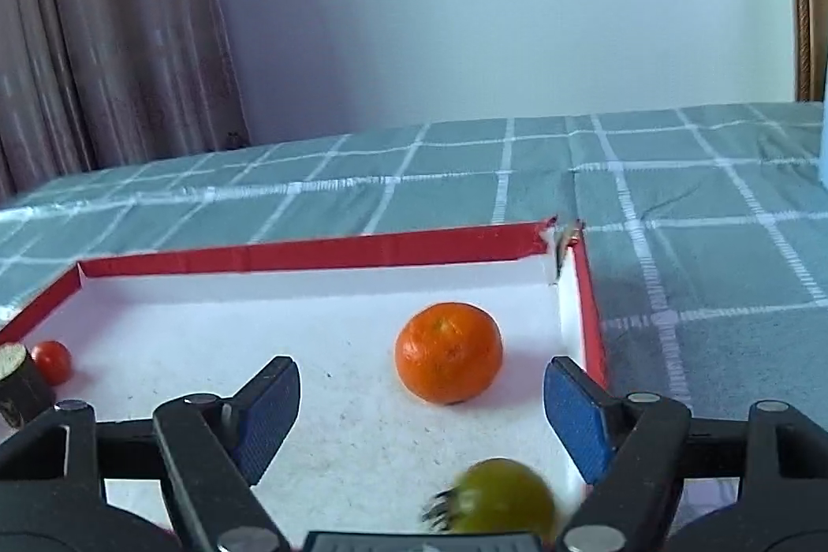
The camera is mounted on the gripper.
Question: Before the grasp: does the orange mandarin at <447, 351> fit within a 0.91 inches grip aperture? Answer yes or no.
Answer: no

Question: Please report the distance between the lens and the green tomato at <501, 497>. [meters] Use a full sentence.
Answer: The green tomato at <501, 497> lies at roughly 0.152 meters from the camera.

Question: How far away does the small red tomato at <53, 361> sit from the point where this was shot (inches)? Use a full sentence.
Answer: From the lens, the small red tomato at <53, 361> is about 11.0 inches away.

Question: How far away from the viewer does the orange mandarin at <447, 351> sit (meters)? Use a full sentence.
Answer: The orange mandarin at <447, 351> appears at a camera distance of 0.228 meters.

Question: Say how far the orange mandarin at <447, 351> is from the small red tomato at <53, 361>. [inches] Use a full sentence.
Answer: In the real scene, the orange mandarin at <447, 351> and the small red tomato at <53, 361> are separated by 8.8 inches, point to point.

